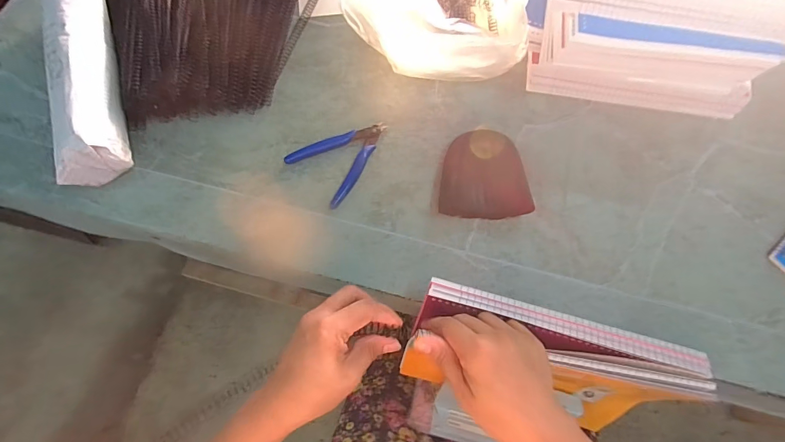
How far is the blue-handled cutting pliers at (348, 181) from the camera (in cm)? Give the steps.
Edges: (283, 160), (386, 126)
Physical span parallel to the image plane: about 12.6 cm
Apparent span = sqrt((386 - 283)^2 + (160 - 126)^2) = 108 px
Focal length: about 390 px
Depth = focal length * physical span / apparent span = 390 * 12.6 / 108 = 45.5 cm
